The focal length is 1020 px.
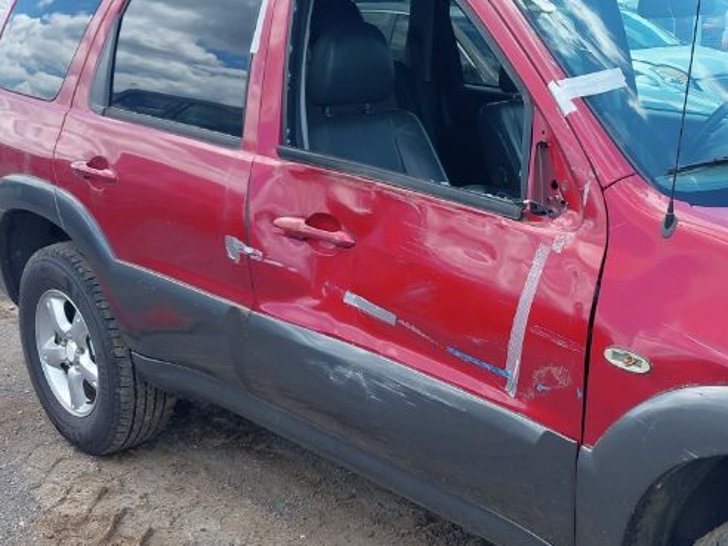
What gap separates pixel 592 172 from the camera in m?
2.24

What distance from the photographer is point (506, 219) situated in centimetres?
237

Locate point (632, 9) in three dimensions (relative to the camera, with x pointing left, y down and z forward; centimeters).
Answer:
(-75, -74, 283)

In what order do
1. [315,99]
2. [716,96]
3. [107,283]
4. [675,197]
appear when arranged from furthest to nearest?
[107,283] → [315,99] → [716,96] → [675,197]

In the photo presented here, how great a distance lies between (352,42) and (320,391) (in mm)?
1063

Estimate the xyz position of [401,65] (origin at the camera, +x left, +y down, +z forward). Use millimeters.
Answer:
(-132, -719, 3552)

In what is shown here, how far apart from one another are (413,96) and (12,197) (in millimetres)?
1621

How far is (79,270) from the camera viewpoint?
3.83 metres

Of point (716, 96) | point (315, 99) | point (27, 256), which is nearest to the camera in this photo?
point (716, 96)

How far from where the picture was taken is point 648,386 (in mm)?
2079

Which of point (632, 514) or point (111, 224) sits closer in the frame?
point (632, 514)

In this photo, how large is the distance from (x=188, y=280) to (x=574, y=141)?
151 cm

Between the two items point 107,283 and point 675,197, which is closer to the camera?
point 675,197

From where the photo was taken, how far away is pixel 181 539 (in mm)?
3544

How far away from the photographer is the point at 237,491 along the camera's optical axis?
3837 mm

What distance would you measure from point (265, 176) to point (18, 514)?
5.46ft

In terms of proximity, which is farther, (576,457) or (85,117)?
(85,117)

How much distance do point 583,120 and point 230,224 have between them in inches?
47.9

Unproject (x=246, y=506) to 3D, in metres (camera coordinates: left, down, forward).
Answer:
(0.42, 0.84, 3.73)

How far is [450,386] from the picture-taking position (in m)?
2.53

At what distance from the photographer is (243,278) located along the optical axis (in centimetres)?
312

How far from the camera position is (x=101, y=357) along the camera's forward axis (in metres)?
3.81

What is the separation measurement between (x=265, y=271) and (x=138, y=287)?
27.5 inches
